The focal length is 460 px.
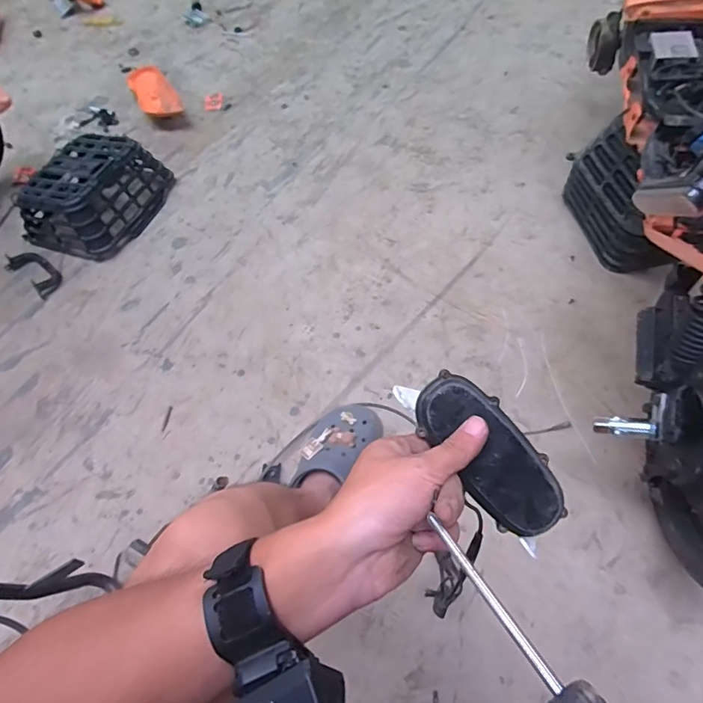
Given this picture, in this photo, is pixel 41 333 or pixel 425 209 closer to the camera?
pixel 41 333

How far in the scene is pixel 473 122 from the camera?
1260 millimetres

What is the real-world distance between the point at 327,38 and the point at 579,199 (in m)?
1.024

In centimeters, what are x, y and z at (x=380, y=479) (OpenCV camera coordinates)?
(1.7, 7.6, 27.8)

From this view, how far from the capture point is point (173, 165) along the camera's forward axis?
120.3 cm

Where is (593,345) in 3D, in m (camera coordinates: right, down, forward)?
(0.460, -0.012, 0.880)

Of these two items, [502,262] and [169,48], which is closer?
[502,262]

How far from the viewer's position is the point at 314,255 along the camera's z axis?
103.8cm

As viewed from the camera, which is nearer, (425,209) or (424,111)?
(425,209)

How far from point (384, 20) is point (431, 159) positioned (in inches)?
28.47

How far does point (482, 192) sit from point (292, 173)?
47.5cm

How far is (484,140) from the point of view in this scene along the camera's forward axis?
121.6 centimetres

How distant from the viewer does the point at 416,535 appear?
289 mm

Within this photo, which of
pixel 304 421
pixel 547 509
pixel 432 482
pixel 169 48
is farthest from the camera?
pixel 169 48

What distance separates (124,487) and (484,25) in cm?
169.5

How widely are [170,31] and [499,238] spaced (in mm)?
1370

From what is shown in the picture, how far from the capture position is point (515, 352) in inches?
35.09

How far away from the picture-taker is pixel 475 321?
0.928 m

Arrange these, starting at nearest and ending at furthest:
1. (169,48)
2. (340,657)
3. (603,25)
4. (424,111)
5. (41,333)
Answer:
1. (340,657)
2. (41,333)
3. (603,25)
4. (424,111)
5. (169,48)

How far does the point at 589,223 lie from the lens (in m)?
0.992

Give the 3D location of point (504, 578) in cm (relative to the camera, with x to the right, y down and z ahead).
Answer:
(23.2, 34.4, 70.2)

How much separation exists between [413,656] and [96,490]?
22.45 inches

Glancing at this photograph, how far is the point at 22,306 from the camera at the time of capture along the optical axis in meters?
0.974
